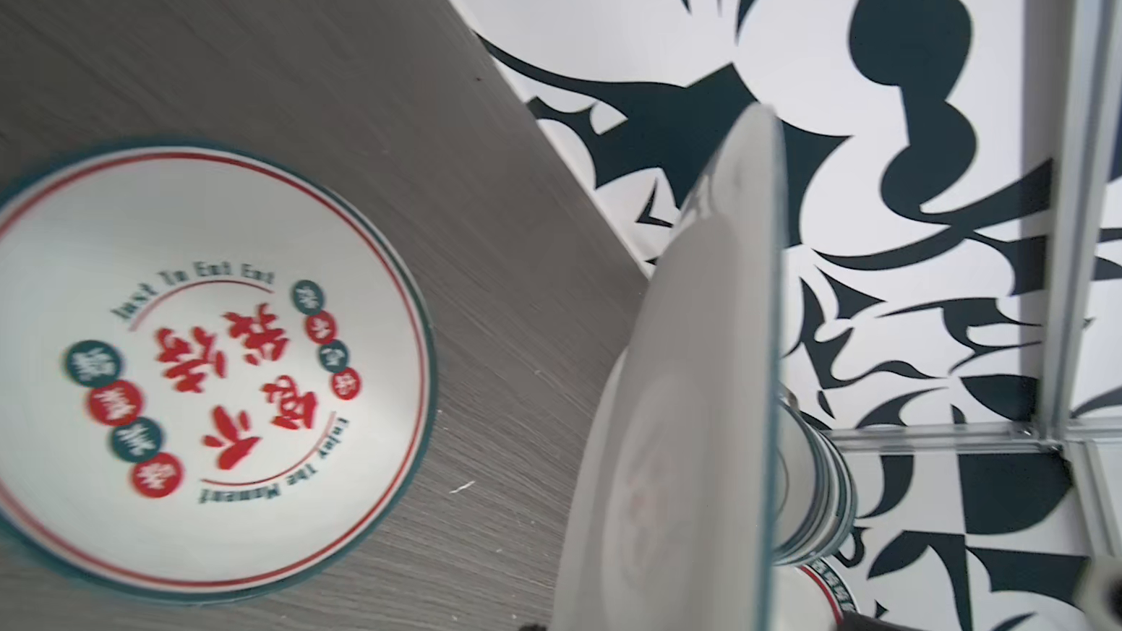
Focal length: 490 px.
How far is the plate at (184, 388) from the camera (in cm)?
20.4
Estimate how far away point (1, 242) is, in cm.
17.8
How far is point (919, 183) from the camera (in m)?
0.488
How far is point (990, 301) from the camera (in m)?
0.587
